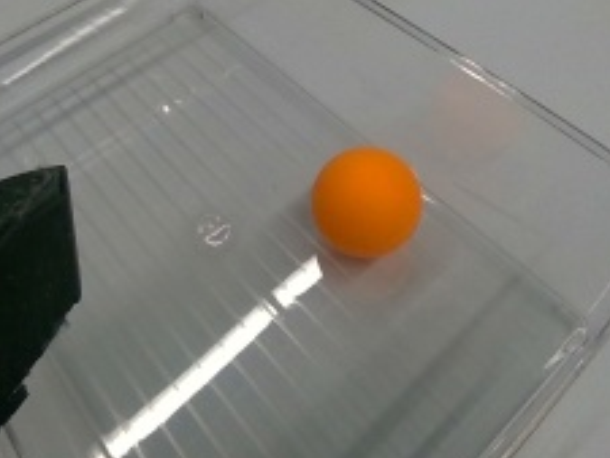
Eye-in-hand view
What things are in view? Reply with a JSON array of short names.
["orange ball", "clear plastic tray", "dark gripper finger"]
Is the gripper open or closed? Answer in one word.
Open
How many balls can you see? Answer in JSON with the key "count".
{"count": 1}
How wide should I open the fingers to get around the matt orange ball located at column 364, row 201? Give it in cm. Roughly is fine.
Looks like 4cm.
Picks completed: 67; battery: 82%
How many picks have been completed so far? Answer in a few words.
67 picks
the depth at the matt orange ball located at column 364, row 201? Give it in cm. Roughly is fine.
That's 20cm.
